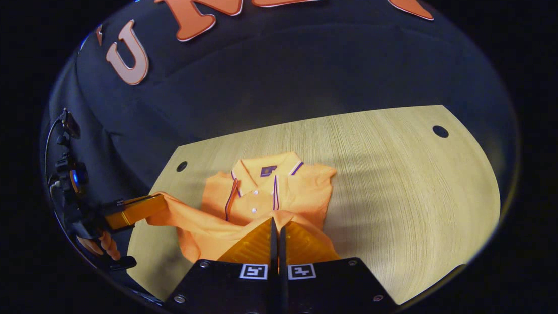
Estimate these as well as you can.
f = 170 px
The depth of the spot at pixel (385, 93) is 33.4 cm.
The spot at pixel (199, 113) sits 47.1 cm from the camera.
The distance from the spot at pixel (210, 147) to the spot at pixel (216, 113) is 13.8 cm.
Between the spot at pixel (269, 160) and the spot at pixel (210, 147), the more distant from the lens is the spot at pixel (210, 147).
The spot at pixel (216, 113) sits 46.8 cm from the camera.
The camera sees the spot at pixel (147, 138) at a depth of 48.6 cm.
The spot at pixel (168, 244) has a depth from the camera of 26.8 cm.
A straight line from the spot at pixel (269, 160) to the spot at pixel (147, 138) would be 52.7 cm long.
